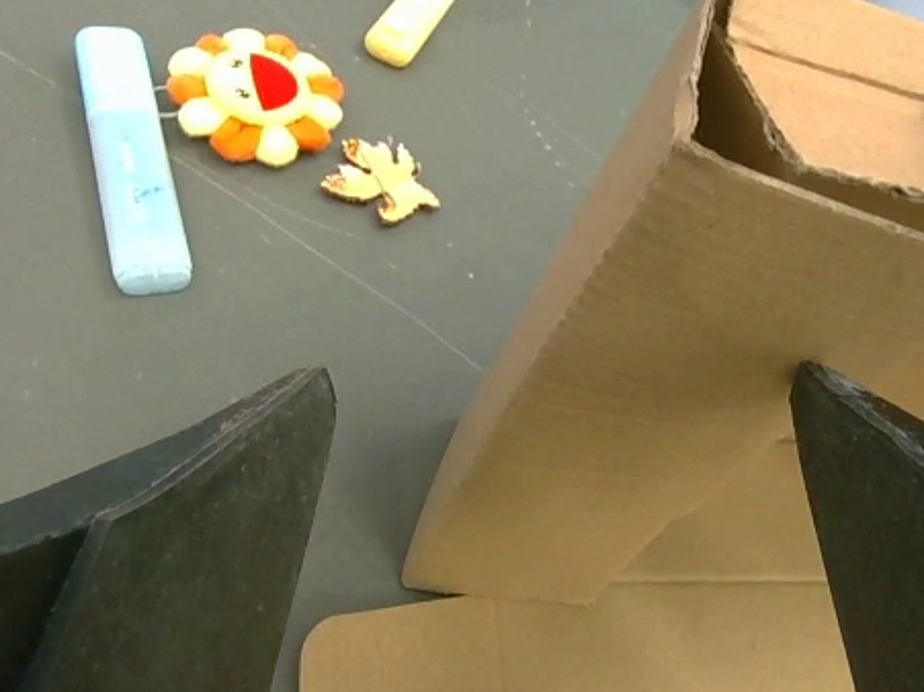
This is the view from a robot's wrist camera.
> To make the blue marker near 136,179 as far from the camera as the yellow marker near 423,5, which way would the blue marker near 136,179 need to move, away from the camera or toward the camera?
Away from the camera.
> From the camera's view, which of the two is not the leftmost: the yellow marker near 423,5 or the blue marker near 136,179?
The yellow marker.
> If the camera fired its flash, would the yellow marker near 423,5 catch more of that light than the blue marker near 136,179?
No.
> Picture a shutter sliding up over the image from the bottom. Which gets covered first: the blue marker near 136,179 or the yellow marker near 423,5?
The blue marker.
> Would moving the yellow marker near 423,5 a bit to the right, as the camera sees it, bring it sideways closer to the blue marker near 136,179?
No.
